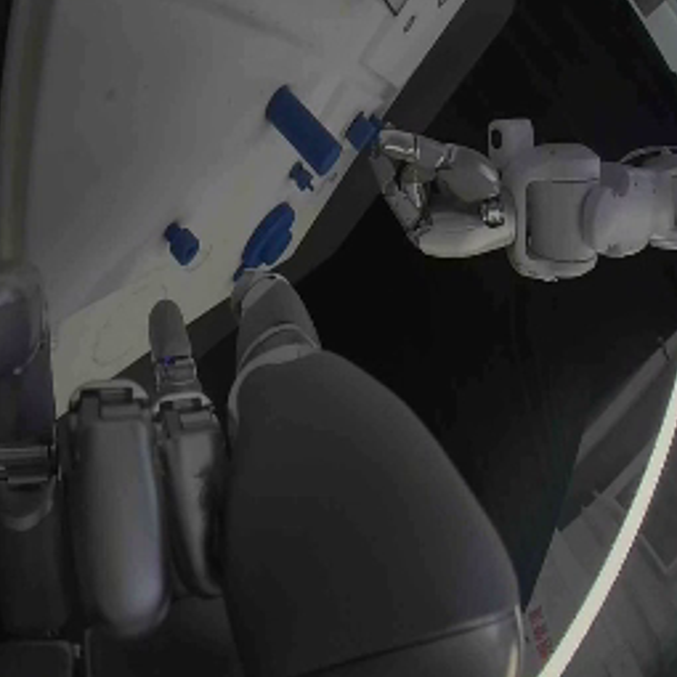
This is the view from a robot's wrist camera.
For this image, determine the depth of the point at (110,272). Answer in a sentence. The camera is 13.9 centimetres from the point at (110,272).
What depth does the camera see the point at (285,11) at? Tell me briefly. 14.3 centimetres from the camera.
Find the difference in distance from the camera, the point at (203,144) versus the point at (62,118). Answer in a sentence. The point at (203,144) is 7.1 centimetres farther back.
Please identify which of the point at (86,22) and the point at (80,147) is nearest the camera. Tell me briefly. Closer: the point at (86,22)
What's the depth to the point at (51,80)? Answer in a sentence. Its depth is about 6.2 centimetres.
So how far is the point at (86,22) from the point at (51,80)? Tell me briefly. roughly 1.5 centimetres
